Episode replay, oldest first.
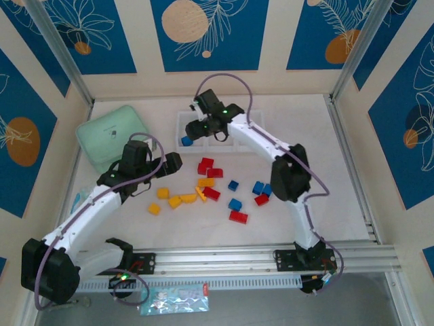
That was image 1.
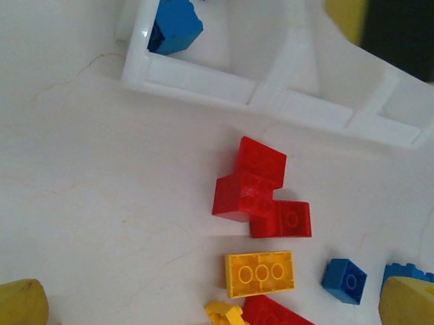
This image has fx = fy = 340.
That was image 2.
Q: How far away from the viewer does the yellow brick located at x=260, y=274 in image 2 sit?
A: 26.4 cm
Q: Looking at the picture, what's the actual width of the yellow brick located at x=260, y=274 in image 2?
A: 3.2 cm
